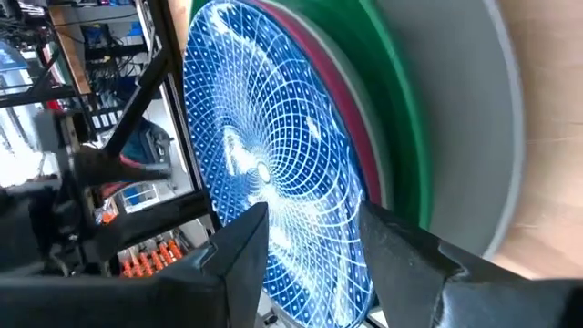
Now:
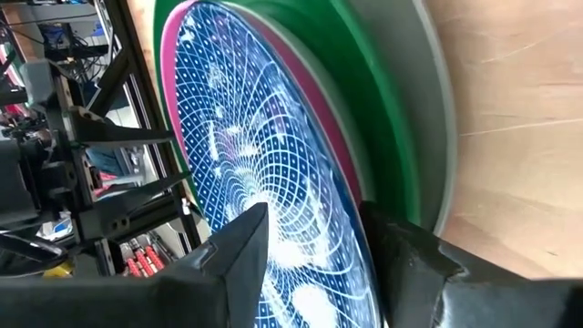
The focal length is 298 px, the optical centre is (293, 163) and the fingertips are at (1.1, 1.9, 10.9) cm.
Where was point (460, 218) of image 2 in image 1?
[520, 229]
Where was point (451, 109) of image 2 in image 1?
[518, 114]
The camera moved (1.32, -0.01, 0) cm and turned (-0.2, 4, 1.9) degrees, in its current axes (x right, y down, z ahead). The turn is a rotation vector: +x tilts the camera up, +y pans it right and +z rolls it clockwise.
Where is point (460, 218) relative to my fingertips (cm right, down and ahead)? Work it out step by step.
Match in image 1: (520, 229)
Lens distortion: small
With the camera's turn undone = (520, 229) rotated by (0.2, -4, -1.9) degrees = (490, 218)
Shift in x = 490 - 460 = 30 px
Pixels from centre = 490 - 293 = 197 px
Depth = (focal length * move right - pixels from centre * move ahead) / shift = (298 * 1.32 - 197 * 0) / 30 = (393.36 - 0) / 30 = 393.36 / 30 = 13.1 cm
Right of the camera = (x - centre x) * depth / focal length = (460 - 293) * 13.1 / 298 = 7.3 cm
Down from the camera = (y - centre y) * depth / focal length = (218 - 163) * 13.1 / 298 = 2.4 cm
From the fingertips = (right, down, depth) - fingertips = (7.3, 2.4, 13.1) - (1.1, 1.9, 10.9) = (6.2, 0.5, 2.2) cm
Would closing now pinch that exact spot? no
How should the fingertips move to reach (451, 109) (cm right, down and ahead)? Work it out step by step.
Match in image 1: (518, 114)
Lens distortion: small
With the camera's turn undone = (518, 114) rotated by (0.2, -4, -1.9) degrees = (485, 109)
Shift in x = 485 - 451 = 34 px
Pixels from centre = 485 - 293 = 192 px
Depth = (focal length * move right - pixels from centre * move ahead) / shift = (298 * 1.32 - 192 * 0) / 34 = (393.36 - 0) / 34 = 393.36 / 34 = 11.6 cm
Right of the camera = (x - centre x) * depth / focal length = (451 - 293) * 11.6 / 298 = 6.2 cm
Down from the camera = (y - centre y) * depth / focal length = (109 - 163) * 11.6 / 298 = -2.1 cm
From the fingertips = (right, down, depth) - fingertips = (6.2, -2.1, 11.6) - (1.1, 1.9, 10.9) = (5.1, -4.0, 0.7) cm
Would closing now pinch that exact spot? no
